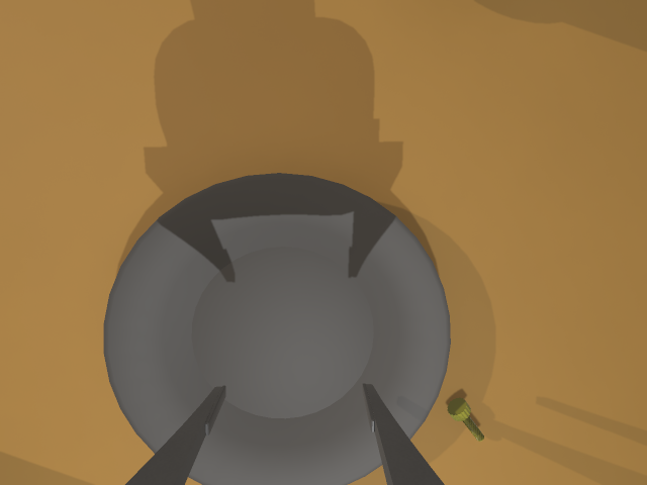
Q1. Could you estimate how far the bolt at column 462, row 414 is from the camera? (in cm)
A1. 22.7 centimeters

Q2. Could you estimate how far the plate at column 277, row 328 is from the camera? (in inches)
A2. 8.7 inches

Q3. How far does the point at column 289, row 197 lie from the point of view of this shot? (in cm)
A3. 19.5 centimeters

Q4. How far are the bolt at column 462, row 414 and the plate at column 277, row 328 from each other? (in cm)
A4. 13.6 centimeters

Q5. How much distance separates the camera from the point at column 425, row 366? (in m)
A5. 0.216 meters

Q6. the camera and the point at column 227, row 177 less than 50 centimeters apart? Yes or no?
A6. yes

